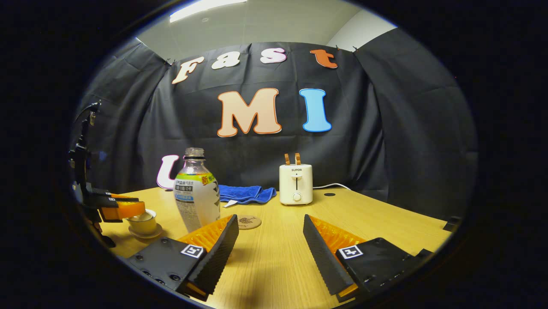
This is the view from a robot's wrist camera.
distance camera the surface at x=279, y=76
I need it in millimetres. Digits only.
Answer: 771
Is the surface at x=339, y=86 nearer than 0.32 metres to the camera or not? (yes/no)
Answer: no
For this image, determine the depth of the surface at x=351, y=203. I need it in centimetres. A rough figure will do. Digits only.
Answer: 47
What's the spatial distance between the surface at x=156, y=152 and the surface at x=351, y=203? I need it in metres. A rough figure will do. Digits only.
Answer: 1.27
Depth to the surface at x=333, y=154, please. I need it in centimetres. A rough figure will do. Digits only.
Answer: 77
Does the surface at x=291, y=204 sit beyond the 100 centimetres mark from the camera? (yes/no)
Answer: no
